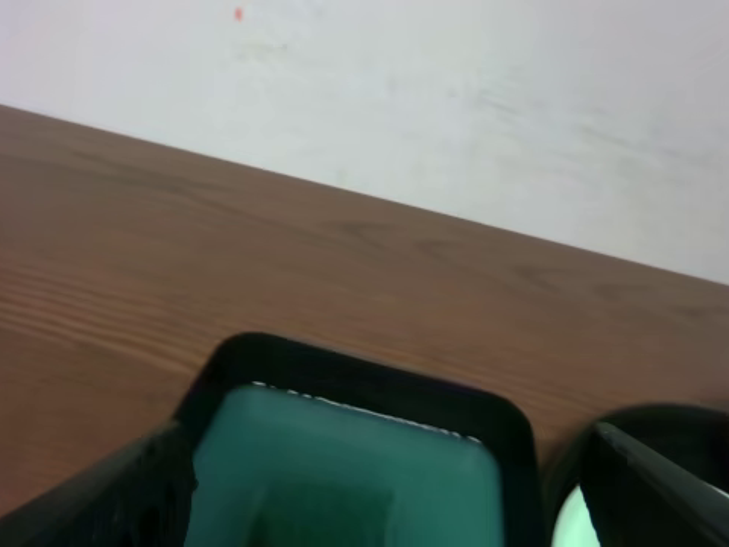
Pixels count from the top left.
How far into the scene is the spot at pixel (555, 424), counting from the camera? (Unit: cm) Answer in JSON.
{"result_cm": 33.6}
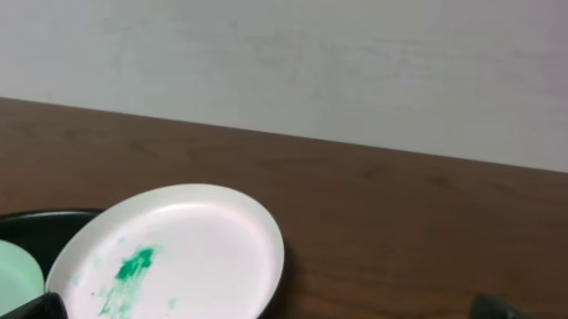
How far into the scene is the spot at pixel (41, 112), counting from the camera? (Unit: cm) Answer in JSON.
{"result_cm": 65.7}
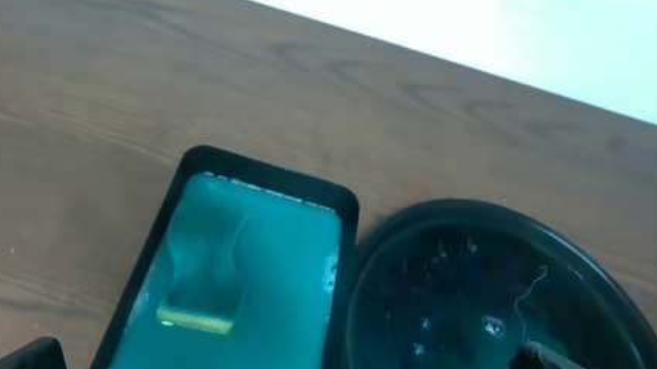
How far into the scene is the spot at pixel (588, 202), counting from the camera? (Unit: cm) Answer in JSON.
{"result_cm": 69.2}
